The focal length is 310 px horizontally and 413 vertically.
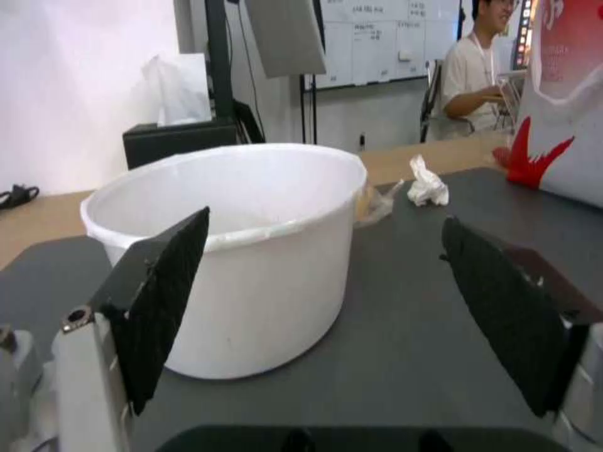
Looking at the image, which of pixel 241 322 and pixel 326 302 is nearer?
pixel 241 322

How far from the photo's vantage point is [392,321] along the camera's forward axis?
10.15 inches

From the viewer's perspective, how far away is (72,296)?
318mm

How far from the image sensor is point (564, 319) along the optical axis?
0.231ft

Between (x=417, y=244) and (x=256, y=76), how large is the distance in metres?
2.67

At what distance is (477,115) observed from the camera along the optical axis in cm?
189.6

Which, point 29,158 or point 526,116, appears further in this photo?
point 29,158

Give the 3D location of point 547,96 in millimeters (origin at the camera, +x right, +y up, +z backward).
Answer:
(326, 130, -400)

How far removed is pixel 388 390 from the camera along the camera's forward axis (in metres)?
0.21

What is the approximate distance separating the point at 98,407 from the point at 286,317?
15.9cm

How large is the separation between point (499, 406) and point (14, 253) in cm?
56.3

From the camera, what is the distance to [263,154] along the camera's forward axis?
1.182ft

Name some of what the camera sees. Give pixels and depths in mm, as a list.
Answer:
- small white paper wad [428,183]: 434 mm
- white round bowl [252,251]: 176 mm

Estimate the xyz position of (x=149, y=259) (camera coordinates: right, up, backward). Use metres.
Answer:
(-0.045, -0.007, -0.090)

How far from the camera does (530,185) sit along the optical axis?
1.626 feet

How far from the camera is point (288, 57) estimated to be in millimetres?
1801

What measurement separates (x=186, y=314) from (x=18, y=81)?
2.168 ft

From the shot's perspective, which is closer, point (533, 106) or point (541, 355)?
point (541, 355)
